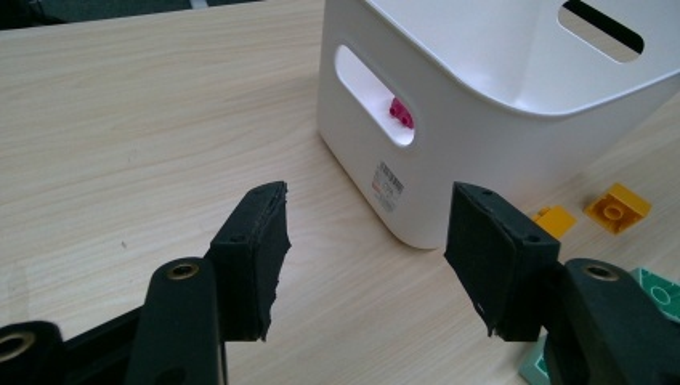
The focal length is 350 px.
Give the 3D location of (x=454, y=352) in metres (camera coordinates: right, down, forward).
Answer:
(0.075, 0.104, 0.227)

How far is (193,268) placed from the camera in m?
0.070

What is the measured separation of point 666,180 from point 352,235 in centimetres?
34.6

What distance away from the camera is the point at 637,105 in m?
0.198

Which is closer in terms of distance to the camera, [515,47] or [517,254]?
[517,254]

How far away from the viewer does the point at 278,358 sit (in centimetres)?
21.0

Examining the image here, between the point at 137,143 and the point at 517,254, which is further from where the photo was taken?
the point at 137,143

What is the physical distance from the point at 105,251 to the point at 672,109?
637mm

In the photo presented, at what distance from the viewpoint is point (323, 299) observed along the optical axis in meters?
0.235

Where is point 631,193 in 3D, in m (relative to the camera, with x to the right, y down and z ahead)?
(0.247, 0.001, 0.293)

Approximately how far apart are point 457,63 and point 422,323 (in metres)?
0.286

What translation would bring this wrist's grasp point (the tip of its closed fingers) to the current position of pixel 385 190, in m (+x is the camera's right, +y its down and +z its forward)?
(0.022, -0.009, 0.126)

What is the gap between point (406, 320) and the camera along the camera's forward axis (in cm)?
23.5

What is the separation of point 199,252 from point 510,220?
0.706 ft

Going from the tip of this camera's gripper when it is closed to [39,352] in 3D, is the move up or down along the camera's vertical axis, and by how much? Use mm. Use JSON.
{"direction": "down", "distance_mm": 17}

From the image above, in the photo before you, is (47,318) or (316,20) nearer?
(47,318)

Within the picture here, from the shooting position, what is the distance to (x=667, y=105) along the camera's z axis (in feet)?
1.469

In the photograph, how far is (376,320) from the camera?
232 mm

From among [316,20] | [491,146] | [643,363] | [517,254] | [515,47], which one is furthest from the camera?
[316,20]

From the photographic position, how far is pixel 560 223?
0.264m

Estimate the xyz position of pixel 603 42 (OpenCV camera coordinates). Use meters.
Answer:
(0.403, -0.229, 0.527)

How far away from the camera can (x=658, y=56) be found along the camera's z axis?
0.280 meters

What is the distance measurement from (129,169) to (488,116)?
26.3 cm

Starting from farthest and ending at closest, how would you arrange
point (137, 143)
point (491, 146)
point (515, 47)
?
point (515, 47), point (137, 143), point (491, 146)

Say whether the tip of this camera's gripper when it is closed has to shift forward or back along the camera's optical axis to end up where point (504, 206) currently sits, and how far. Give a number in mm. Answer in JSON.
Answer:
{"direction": "back", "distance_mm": 27}

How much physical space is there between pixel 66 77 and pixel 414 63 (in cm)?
33.3

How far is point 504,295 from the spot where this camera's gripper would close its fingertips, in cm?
4.9
